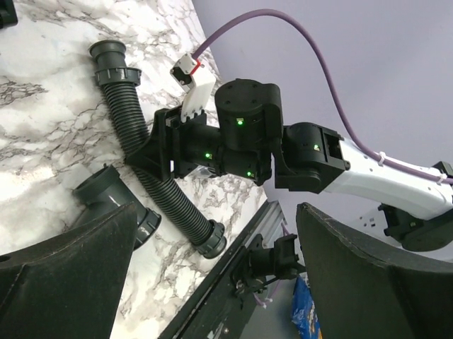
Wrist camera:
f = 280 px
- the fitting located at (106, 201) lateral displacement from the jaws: 14 centimetres to the left
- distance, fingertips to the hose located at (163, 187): 31 centimetres
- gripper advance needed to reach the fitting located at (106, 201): 11 centimetres
